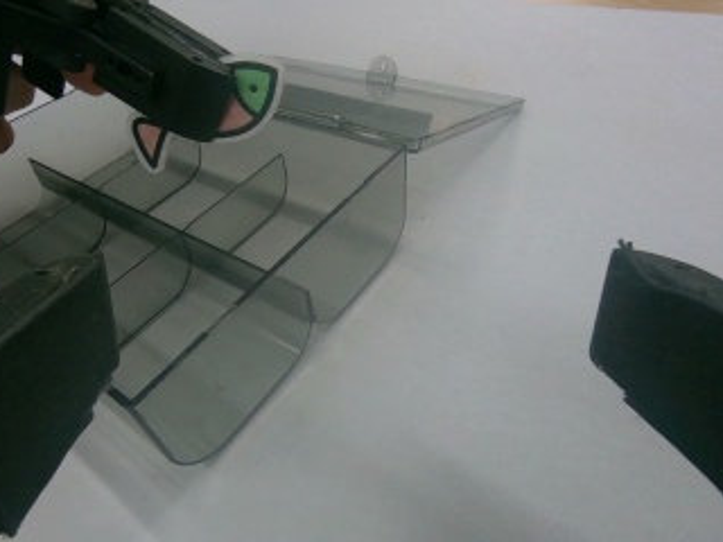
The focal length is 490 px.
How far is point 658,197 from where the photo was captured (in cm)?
21.3

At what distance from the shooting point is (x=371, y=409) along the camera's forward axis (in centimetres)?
15.0

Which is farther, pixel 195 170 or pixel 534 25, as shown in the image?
pixel 534 25

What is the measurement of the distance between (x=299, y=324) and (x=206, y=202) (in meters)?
0.11

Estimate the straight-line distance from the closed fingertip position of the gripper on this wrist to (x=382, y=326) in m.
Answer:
0.06

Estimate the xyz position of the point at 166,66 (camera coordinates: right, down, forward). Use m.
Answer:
(-0.054, -0.057, 0.131)

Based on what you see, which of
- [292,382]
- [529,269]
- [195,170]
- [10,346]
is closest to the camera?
[10,346]

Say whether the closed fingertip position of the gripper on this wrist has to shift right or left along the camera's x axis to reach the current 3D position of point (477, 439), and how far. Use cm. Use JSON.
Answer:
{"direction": "right", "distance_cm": 3.4}

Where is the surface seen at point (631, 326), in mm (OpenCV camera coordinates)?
(40, 8, 76)

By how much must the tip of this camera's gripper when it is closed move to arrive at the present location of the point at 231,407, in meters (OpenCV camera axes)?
(-0.036, 0.033, 0.027)

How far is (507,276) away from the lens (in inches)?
7.36

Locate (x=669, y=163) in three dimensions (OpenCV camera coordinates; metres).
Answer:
(0.136, -0.048, 0.229)

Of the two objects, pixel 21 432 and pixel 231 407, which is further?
pixel 231 407

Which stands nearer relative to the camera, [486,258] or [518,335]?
[518,335]

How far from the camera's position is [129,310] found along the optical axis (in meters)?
0.18

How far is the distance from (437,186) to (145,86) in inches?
5.41

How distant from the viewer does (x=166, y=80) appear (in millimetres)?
132

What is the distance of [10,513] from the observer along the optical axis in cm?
5.8

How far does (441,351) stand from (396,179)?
62 mm

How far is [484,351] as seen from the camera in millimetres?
164

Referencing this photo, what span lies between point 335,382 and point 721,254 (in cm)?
14.7

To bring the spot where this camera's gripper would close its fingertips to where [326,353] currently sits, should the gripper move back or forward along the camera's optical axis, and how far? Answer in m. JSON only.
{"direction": "forward", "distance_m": 0.053}

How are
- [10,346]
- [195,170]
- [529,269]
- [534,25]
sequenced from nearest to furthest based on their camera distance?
[10,346]
[529,269]
[195,170]
[534,25]

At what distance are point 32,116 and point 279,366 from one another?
180 mm

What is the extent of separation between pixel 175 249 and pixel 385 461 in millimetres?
115

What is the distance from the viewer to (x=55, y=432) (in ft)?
0.22

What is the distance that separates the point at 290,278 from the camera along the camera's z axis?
0.14m
